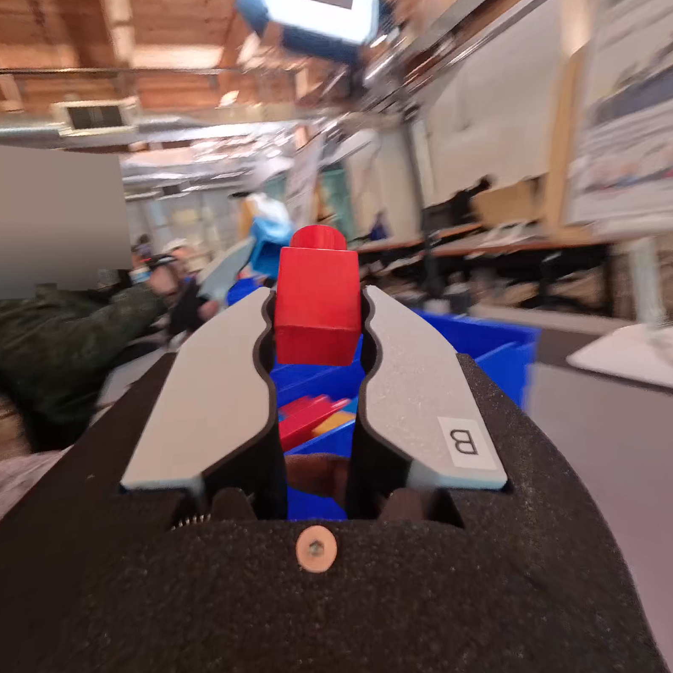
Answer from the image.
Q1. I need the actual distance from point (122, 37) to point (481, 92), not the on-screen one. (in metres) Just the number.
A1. 4.418

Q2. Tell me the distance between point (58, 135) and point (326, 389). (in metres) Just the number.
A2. 4.899

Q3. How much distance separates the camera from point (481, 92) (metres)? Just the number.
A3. 4.634

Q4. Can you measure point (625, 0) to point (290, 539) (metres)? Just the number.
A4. 0.598

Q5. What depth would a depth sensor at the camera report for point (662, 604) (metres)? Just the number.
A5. 0.196

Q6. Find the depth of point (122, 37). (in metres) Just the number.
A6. 2.871

